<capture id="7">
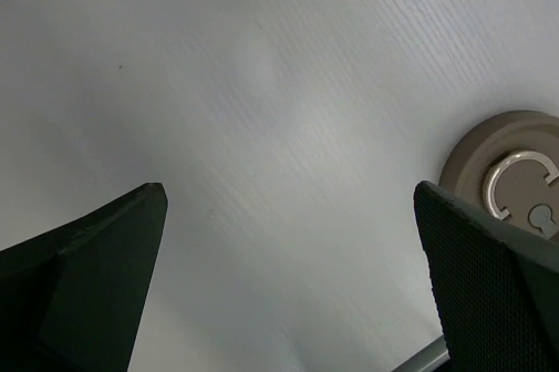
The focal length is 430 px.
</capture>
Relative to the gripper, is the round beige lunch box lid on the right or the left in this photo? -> right
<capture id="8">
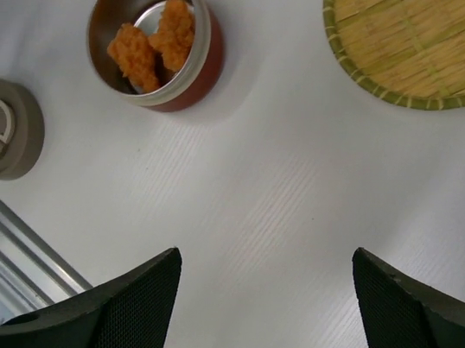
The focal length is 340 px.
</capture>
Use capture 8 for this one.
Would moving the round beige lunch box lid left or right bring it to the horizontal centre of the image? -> right
